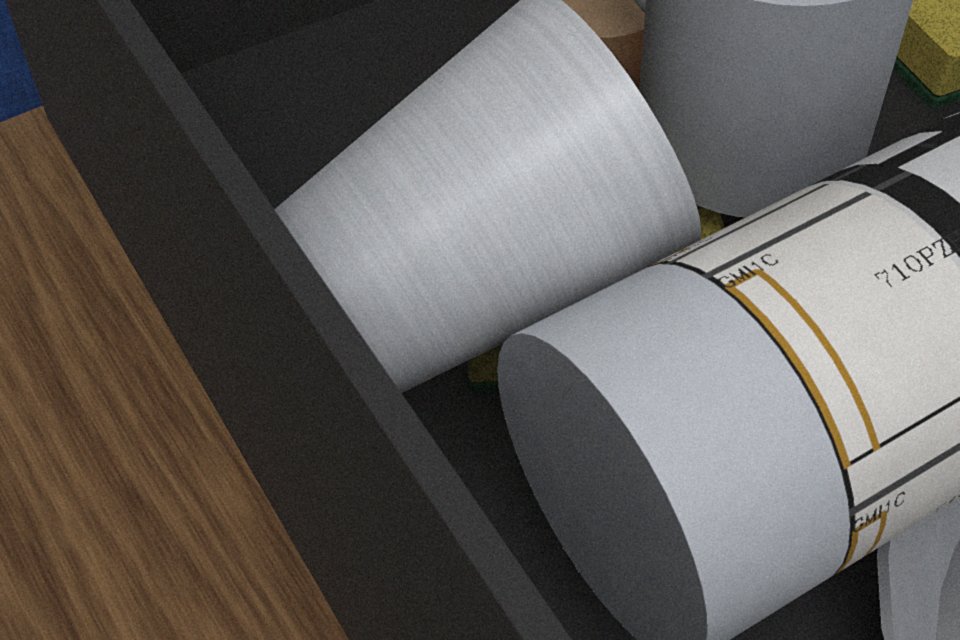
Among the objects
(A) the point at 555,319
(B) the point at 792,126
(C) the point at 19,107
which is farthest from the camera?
(C) the point at 19,107

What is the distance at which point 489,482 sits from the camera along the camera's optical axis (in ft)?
1.333

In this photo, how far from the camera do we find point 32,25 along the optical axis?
0.424m

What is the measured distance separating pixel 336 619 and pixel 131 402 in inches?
4.26

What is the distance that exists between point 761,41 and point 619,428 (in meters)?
0.129

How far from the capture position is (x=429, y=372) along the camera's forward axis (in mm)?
322

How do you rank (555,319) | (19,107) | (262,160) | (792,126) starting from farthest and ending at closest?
1. (19,107)
2. (262,160)
3. (792,126)
4. (555,319)

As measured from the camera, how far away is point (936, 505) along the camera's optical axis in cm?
30.3

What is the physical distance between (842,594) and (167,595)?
0.671 ft

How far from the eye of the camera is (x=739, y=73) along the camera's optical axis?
35.2 centimetres

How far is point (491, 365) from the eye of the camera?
0.414 metres

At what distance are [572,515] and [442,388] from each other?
11.3 centimetres

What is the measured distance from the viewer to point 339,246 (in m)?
0.304

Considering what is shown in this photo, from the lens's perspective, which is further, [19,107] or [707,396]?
[19,107]

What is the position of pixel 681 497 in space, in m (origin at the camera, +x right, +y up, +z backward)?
(0.042, -0.037, -0.264)

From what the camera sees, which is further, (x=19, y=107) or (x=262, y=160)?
(x=19, y=107)

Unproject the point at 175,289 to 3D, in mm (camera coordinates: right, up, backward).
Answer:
(-93, 9, -387)

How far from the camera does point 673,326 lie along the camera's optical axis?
282mm

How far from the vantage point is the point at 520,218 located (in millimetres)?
301

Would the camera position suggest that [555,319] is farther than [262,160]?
No

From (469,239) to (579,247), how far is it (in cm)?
2.7

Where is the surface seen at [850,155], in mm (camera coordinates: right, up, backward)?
(114, 50, -388)

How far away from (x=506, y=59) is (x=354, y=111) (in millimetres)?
212
